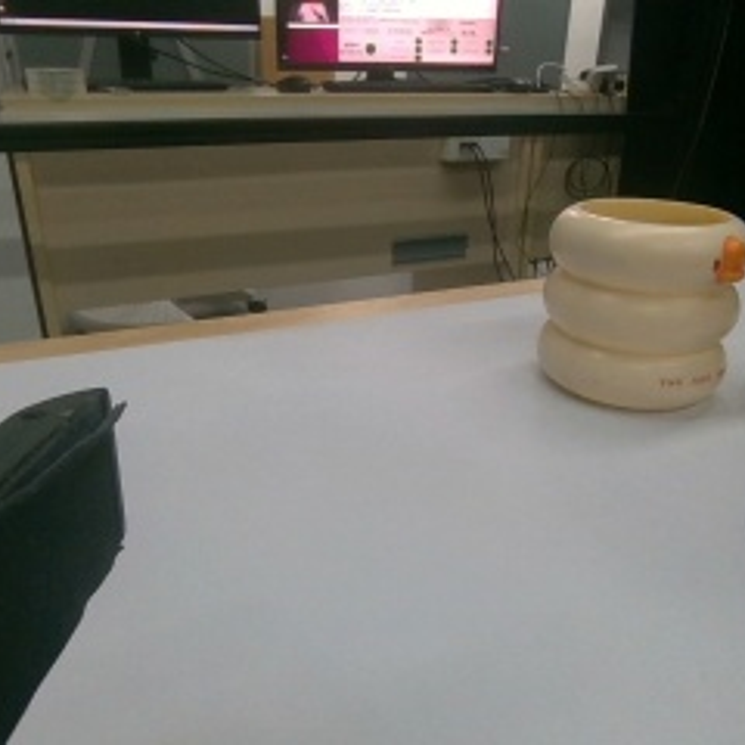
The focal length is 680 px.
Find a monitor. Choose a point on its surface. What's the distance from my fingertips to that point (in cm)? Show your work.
Where the fingertips would meet: pixel (418, 417), depth ~ 11.4 cm
Monitor: pixel (377, 38), depth ~ 175.8 cm
Ahead = object depth - fingertip depth = 175.8 - 11.4 = 164.4 cm
Right of the fingertips ~ 3.1 cm
Down from the fingertips ~ -88.3 cm
Total distance = sqrt(ahead**2 + right**2 + down**2) = sqrt(164.4**2 + 3.1**2 + (-88.3)**2) = 186.6 cm
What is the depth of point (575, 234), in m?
0.346
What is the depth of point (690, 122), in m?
1.425
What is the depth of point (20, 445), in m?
0.075
